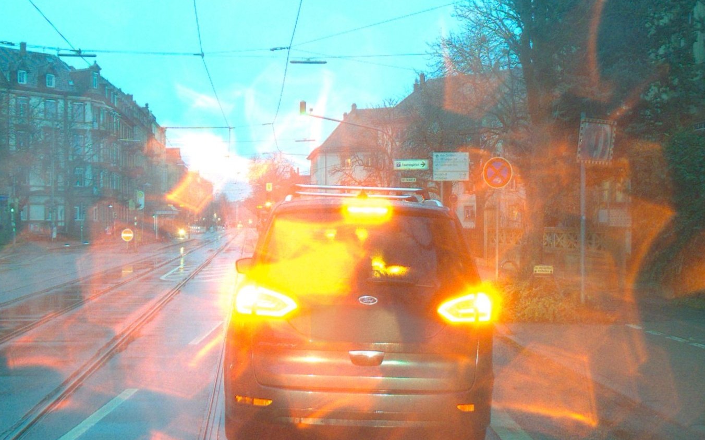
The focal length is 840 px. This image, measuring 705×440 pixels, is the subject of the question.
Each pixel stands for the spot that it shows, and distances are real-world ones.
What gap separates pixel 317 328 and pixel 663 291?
14.2m

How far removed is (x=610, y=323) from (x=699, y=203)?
412 cm

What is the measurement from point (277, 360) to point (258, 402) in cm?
38

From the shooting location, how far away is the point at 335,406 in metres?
5.07

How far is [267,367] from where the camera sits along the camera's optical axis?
5.18 meters

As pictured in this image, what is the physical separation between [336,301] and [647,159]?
1341cm

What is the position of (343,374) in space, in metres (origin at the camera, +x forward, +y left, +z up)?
(5.08, 0.06, -0.89)

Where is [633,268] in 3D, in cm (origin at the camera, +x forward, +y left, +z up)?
(2057, -679, -113)

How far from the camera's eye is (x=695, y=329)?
41.5 feet

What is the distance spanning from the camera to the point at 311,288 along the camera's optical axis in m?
5.12

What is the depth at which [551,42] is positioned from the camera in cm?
1803

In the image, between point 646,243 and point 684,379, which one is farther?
point 646,243

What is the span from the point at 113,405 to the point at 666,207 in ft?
41.5

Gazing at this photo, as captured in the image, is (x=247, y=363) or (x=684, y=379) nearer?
(x=247, y=363)

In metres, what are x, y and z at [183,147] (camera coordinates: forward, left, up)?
(46.80, 9.45, 3.88)

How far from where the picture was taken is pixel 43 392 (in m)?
7.70

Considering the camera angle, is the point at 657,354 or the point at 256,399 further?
the point at 657,354

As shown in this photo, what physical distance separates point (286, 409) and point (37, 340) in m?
7.17

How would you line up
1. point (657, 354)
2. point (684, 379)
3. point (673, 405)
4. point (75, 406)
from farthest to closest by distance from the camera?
point (657, 354) > point (684, 379) > point (673, 405) > point (75, 406)

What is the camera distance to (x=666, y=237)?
55.4 feet

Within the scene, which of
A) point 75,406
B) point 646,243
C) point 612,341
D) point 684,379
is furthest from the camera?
point 646,243

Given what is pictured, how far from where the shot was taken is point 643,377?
9243mm

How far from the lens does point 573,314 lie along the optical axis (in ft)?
46.4
